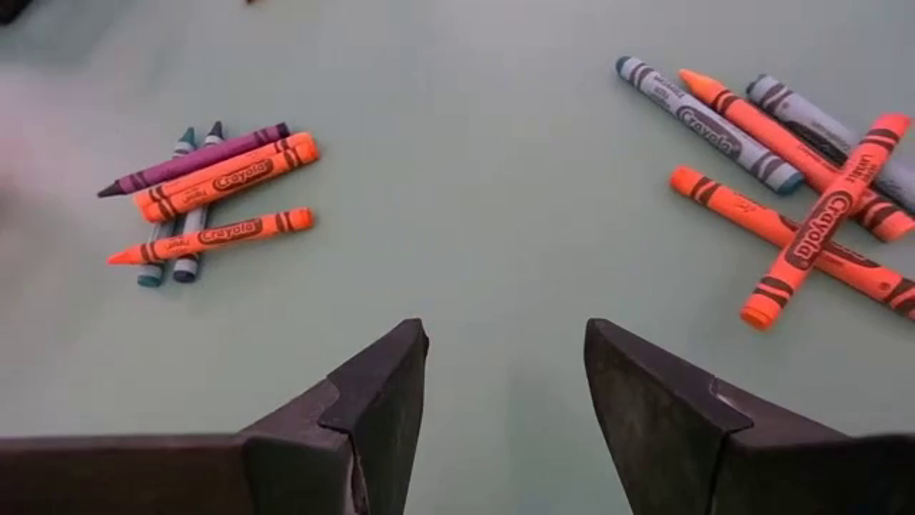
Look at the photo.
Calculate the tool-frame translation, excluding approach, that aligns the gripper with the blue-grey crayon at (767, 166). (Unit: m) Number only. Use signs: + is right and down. +0.094, -0.032
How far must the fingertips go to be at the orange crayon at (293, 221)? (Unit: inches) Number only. 5.0
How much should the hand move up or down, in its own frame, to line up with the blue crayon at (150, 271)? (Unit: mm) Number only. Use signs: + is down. +20
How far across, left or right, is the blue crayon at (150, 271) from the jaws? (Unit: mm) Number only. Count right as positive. -152
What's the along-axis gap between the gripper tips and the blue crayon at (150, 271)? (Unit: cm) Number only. 9.7
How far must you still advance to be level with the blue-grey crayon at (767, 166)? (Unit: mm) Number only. 63
